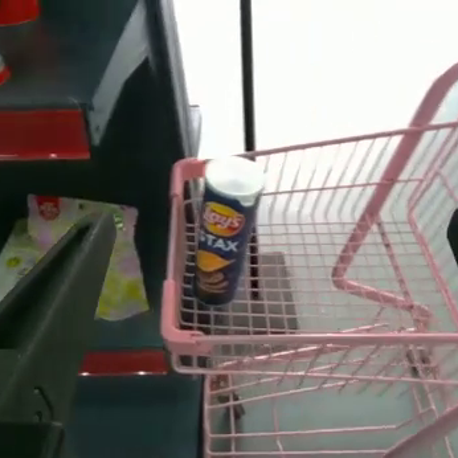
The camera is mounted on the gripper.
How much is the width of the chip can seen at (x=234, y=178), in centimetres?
5.9 centimetres

